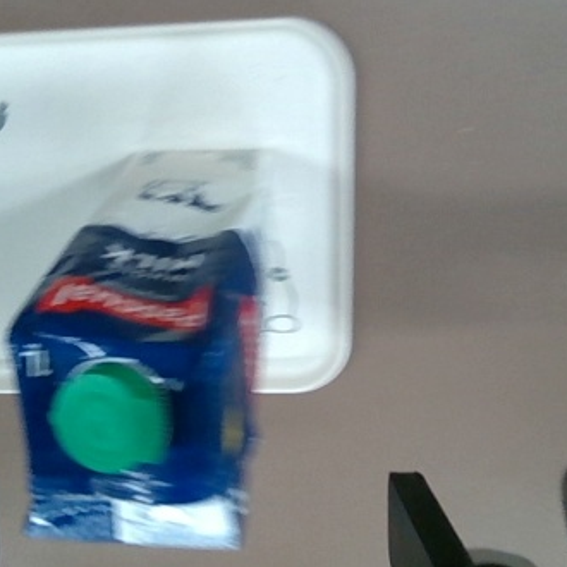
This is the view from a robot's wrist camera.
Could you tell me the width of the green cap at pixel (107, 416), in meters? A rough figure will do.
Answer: Probably around 0.04 m.
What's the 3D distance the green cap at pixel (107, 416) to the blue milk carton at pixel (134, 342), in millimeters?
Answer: Roughly 23 mm.
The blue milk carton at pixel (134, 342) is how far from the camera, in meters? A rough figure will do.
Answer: That's 0.20 m.
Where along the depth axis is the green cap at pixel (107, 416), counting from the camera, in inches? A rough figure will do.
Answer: That's 8 in.
